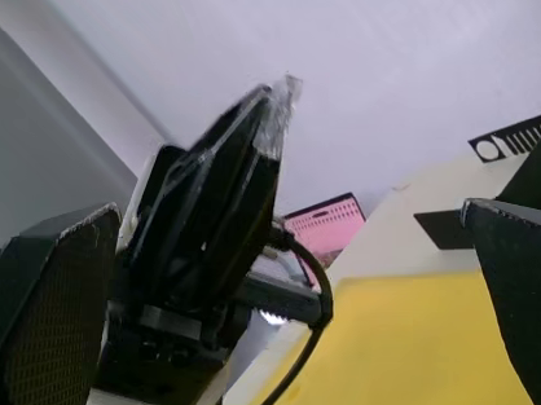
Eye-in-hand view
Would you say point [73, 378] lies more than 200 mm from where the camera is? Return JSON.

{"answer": false}

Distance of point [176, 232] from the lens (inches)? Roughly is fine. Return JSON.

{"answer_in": 5}

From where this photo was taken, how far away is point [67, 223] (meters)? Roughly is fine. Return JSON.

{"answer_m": 0.08}

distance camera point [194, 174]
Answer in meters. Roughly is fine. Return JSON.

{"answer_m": 0.13}

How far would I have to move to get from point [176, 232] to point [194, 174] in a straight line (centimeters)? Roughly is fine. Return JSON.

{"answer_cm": 2}

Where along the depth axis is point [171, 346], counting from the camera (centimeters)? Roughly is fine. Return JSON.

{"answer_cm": 15}

